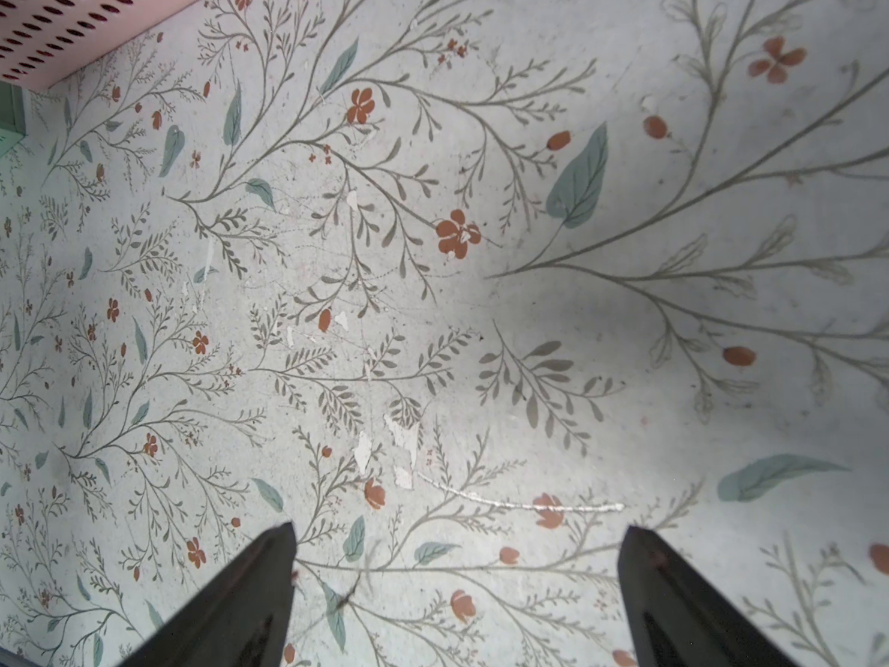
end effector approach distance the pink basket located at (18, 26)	26.4 cm
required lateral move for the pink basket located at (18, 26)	left
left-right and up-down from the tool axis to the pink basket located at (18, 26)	30.8 cm to the left, 13.5 cm up
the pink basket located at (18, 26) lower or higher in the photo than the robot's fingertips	higher
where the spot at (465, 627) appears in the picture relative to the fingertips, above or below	below
